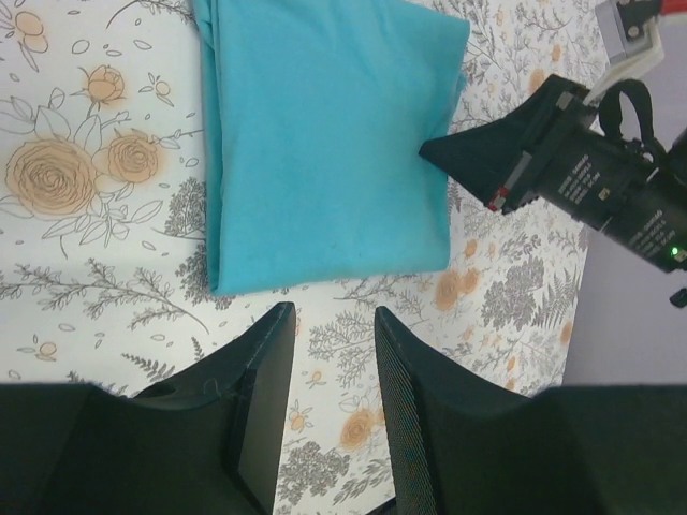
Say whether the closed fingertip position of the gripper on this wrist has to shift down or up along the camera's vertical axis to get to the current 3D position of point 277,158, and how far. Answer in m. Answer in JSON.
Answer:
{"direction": "up", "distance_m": 0.084}

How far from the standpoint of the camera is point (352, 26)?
303mm

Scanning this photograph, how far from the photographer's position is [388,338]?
0.355 ft

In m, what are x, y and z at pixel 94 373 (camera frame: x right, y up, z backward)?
(-0.142, -0.066, -0.246)

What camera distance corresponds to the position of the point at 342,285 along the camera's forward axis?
357 mm

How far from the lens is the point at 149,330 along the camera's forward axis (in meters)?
0.26

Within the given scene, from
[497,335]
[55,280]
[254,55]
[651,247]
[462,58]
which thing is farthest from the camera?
[497,335]

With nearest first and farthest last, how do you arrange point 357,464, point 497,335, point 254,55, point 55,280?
1. point 55,280
2. point 254,55
3. point 357,464
4. point 497,335

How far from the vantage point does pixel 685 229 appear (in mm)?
254

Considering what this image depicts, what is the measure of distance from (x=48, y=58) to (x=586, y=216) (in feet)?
1.10

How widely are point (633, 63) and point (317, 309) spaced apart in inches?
10.77

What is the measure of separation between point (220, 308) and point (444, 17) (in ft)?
0.92

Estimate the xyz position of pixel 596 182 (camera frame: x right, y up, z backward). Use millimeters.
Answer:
(174, 52, -278)

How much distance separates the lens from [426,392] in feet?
0.23

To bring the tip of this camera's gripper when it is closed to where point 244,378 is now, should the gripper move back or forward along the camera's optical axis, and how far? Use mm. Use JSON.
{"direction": "back", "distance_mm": 68}

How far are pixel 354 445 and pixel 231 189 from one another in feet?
0.93

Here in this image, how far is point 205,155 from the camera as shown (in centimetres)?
26.2

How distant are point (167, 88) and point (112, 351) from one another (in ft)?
0.52

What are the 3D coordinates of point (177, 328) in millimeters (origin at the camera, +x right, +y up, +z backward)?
(-102, -44, -272)

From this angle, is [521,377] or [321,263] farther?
[521,377]

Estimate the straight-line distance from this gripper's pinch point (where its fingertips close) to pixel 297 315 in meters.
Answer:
0.19

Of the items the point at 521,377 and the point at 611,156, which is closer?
the point at 611,156

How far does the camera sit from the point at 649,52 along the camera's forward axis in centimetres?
25.8

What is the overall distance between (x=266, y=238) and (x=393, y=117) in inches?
5.86

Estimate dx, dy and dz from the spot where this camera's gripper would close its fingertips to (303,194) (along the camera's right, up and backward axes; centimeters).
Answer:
(-2.0, 6.3, -13.7)

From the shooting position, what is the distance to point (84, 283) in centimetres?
23.3

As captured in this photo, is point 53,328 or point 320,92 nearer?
point 53,328
